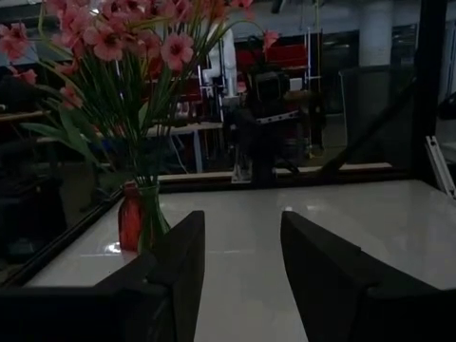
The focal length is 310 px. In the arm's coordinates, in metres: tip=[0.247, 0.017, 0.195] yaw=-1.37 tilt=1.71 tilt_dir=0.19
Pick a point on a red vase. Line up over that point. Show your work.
Red vase: pixel (131, 210)
Spot straight below the gripper: below the picture
Gap right in the picture ≈ -0.157 m
Gap up in the picture ≈ 0.355 m
Picture right, in the arm's axes = (cos(yaw), sin(yaw)) = (cos(-1.37), sin(-1.37)) = (0.199, -0.980)
Picture up, in the arm's axes = (-sin(yaw), cos(yaw)) = (0.980, 0.199)
Move = gap right × picture right + gap up × picture up = -0.157 × (0.199, -0.980) + 0.355 × (0.980, 0.199) = (0.317, 0.225) m
New position = tip + move = (0.247, 0.017) + (0.317, 0.225) = (0.564, 0.242) m
Distance to move = √(0.317² + 0.225²) = 0.389 m
Lined up to begin with (within 0.02 m)? 0.389 ≥ 0.02, so no
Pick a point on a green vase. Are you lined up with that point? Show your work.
Green vase: pixel (156, 227)
Spot straight below the gripper: below the picture
Gap right in the picture ≈ -0.108 m
Gap up in the picture ≈ 0.298 m
Picture right, in the arm's axes = (cos(yaw), sin(yaw)) = (cos(-1.37), sin(-1.37)) = (0.199, -0.980)
Picture up, in the arm's axes = (-sin(yaw), cos(yaw)) = (0.980, 0.199)
Move = gap right × picture right + gap up × picture up = -0.108 × (0.199, -0.980) + 0.298 × (0.980, 0.199) = (0.271, 0.165) m
New position = tip + move = (0.247, 0.017) + (0.271, 0.165) = (0.518, 0.182) m
Distance to move = √(0.271² + 0.165²) = 0.317 m
Lined up (within 0.02 m)? 0.317 ≥ 0.02, so no
